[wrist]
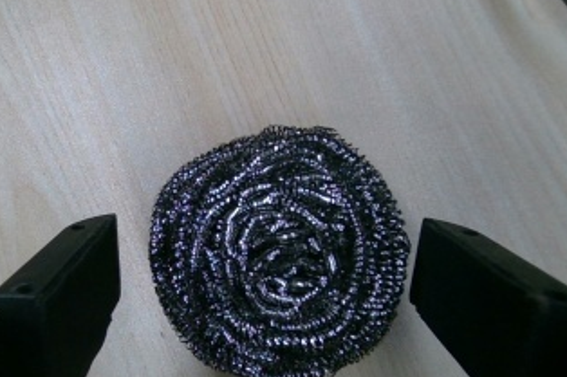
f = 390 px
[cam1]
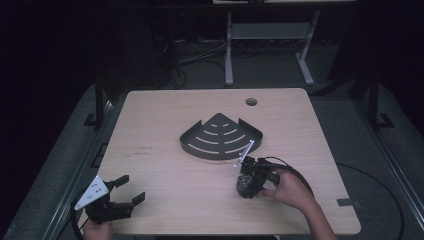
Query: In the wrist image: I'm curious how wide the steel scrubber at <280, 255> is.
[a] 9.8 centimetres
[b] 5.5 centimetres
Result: b
